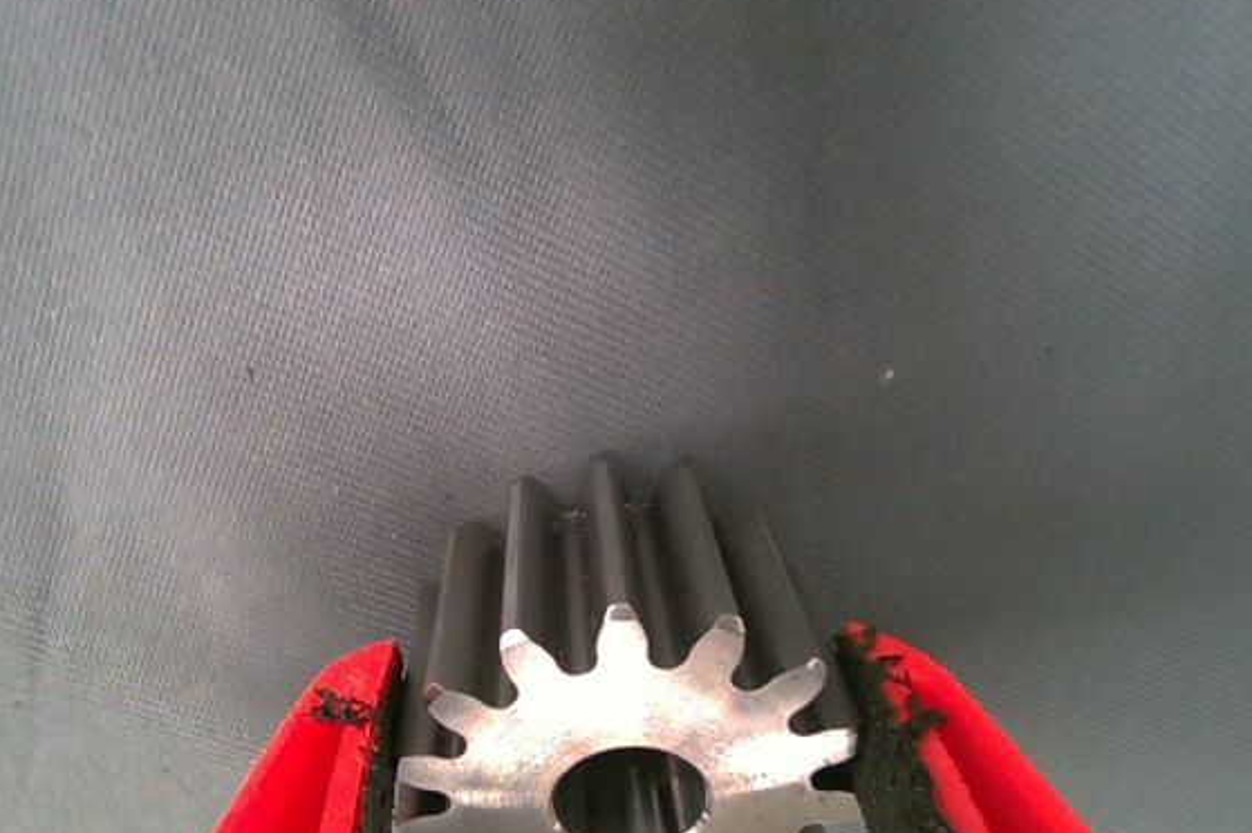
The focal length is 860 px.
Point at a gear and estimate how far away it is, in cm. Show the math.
Pixel: (722, 825)
Edge pixels: (407, 784), (819, 769)
Size in pixels = sqrt((819 - 407)^2 + (784 - 769)^2) = 412 px
Physical size ≈ 3.9 cm
Distance from the camera = focal length * physical size / size in pixels = 860 * 3.9 / 412 = 8.1 cm
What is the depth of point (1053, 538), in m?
0.110
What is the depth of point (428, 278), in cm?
9.0
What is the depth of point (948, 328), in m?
0.096
